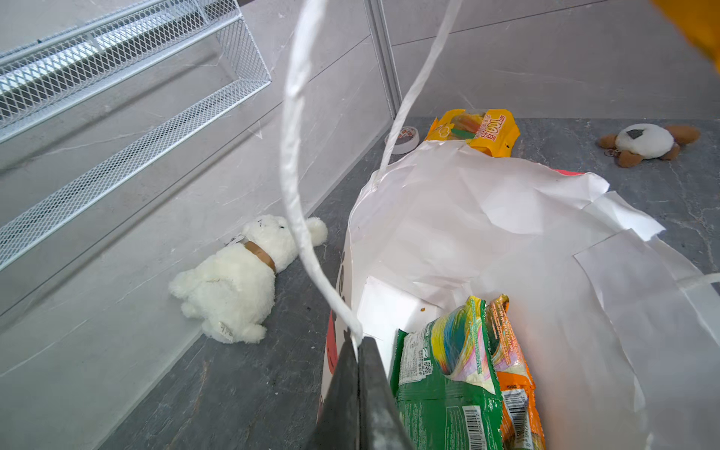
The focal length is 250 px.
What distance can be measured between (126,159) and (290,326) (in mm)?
325

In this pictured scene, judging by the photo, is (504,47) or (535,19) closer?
(535,19)

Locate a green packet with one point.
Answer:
[443, 374]

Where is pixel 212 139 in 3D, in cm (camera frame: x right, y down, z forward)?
(-27.2, -12.6, 46.3)

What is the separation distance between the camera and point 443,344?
21.3 centimetres

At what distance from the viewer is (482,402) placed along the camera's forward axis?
0.17 meters

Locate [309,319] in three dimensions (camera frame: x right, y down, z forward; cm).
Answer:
(-8.5, 16.8, 42.5)

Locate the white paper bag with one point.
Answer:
(467,218)

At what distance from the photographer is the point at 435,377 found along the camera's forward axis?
20.2 centimetres

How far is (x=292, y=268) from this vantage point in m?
0.52

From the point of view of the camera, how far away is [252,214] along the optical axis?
0.55m

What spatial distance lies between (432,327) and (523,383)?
75 millimetres

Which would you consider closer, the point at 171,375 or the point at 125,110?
the point at 125,110

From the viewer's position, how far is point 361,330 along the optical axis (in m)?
0.09

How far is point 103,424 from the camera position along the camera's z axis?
1.368 feet

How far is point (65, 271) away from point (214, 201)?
0.700ft

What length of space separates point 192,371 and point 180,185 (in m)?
0.30

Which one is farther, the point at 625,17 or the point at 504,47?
the point at 504,47

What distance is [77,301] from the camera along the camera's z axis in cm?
37.2
